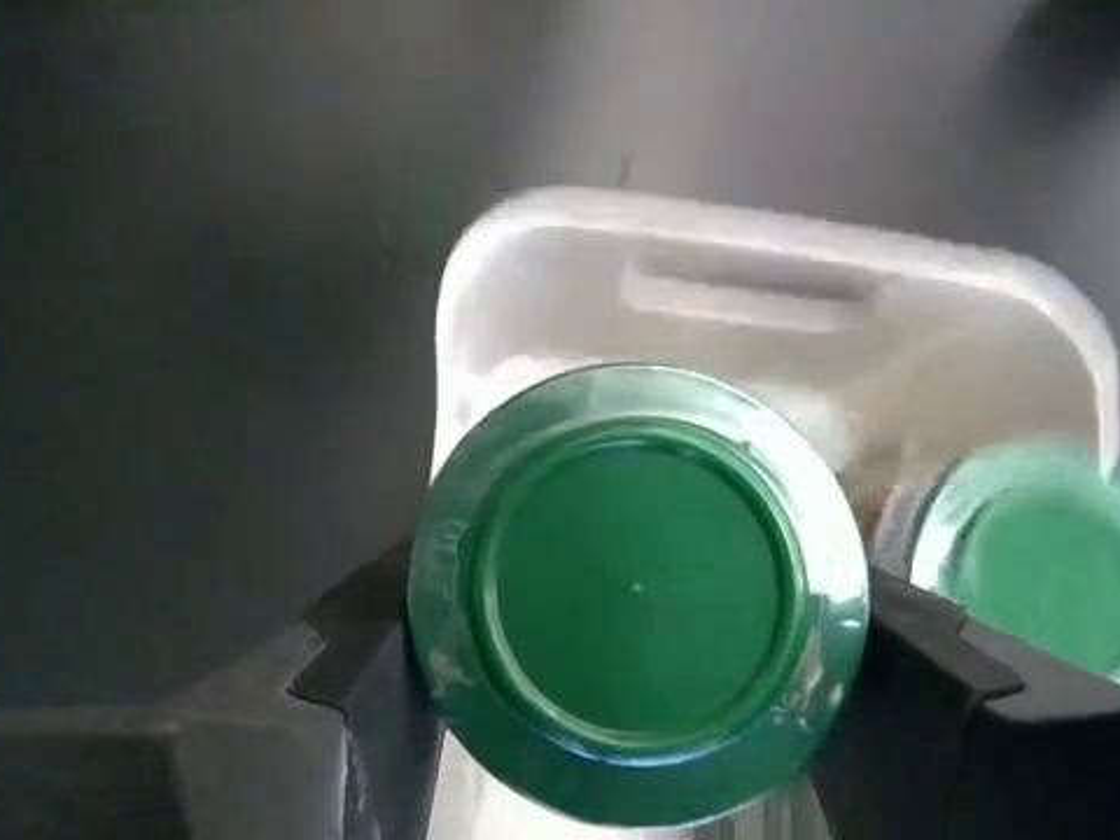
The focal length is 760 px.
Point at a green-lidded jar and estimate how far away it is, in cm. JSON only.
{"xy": [638, 584], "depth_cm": 7.4}
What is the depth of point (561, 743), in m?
0.072
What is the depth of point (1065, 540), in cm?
11.3
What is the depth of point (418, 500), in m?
0.216
